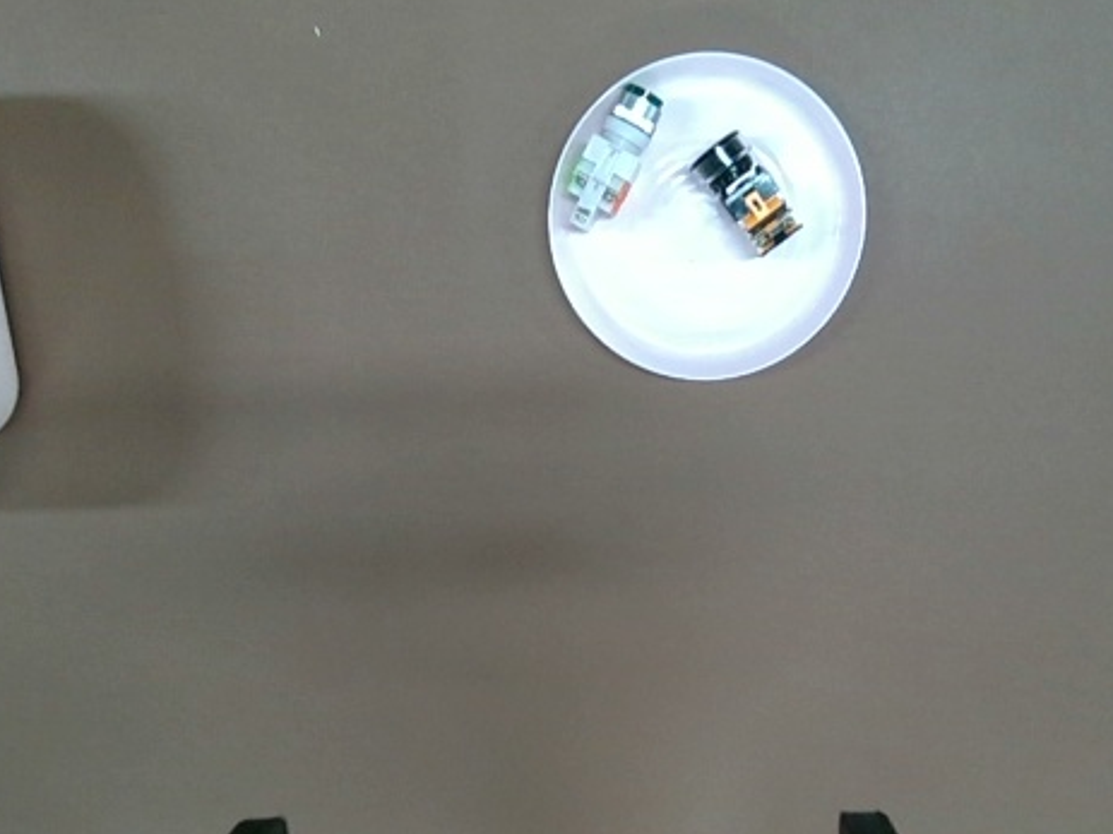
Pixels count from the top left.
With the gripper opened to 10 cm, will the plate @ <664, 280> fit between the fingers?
No
